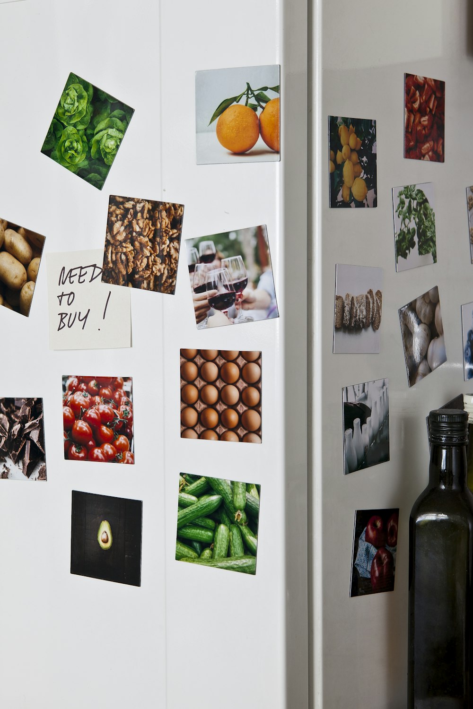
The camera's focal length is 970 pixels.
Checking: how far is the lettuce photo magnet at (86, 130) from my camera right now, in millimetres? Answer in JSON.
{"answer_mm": 753}

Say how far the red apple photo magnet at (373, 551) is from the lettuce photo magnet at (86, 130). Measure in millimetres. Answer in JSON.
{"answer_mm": 397}

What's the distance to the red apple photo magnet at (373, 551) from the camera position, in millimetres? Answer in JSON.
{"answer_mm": 763}

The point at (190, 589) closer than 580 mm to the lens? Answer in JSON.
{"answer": false}

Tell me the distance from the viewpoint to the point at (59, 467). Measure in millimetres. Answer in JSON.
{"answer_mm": 780}

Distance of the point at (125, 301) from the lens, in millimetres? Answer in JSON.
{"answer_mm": 750}

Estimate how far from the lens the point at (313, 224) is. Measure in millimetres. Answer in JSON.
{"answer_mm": 720}

